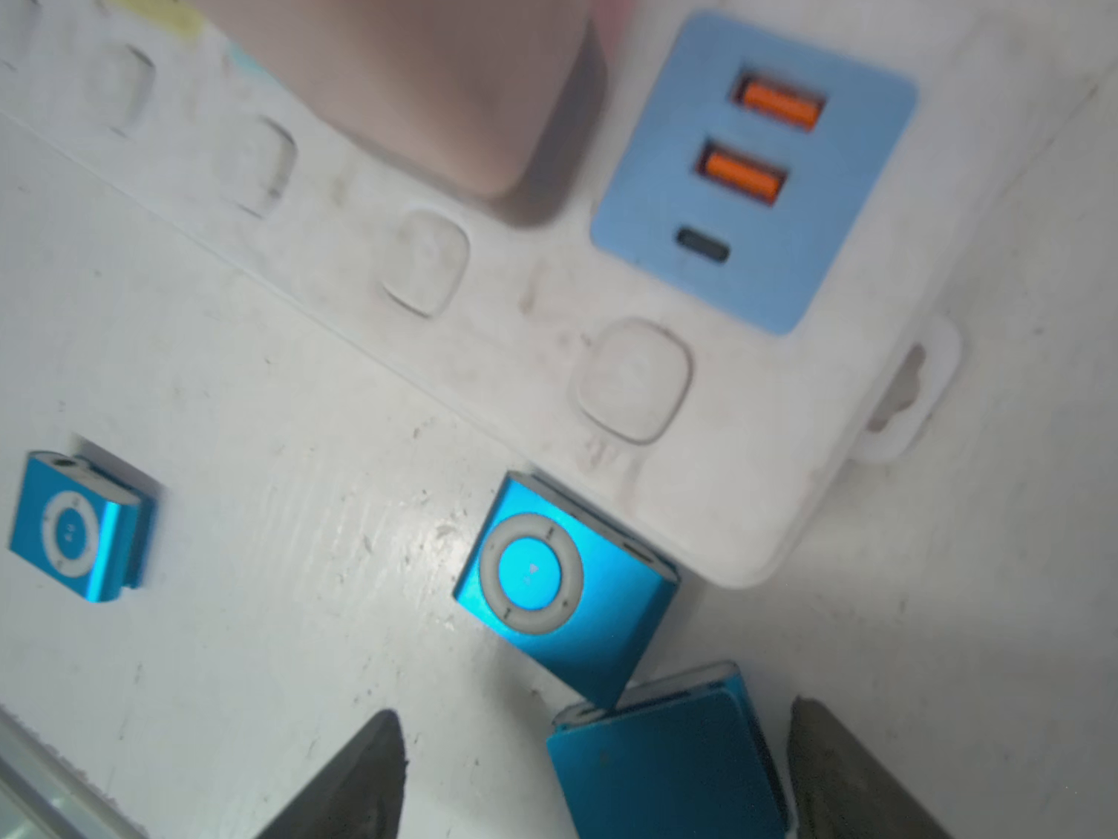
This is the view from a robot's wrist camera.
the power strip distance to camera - 2.9in
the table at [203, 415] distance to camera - 5.4in
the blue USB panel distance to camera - 2.9in
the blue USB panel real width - 1.3in
